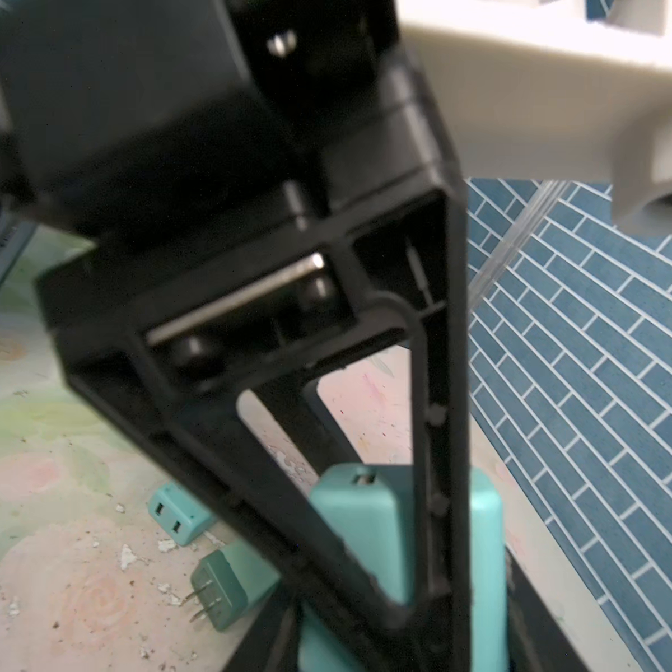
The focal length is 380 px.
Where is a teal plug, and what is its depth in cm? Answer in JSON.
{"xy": [183, 516], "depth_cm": 27.1}
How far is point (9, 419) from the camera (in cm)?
27.5
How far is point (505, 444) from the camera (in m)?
0.74
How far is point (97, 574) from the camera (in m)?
0.24
